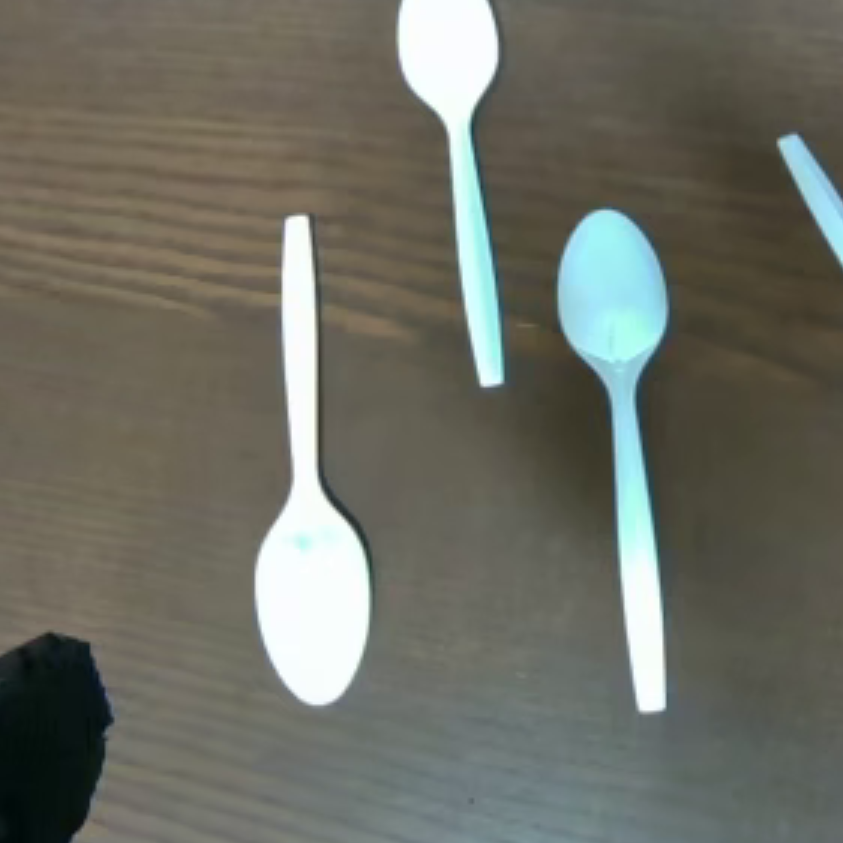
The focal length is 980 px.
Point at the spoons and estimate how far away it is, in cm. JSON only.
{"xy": [307, 511], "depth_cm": 32.4}
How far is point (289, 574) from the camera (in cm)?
31.8
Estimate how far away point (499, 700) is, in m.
0.301
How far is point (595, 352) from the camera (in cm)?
33.1
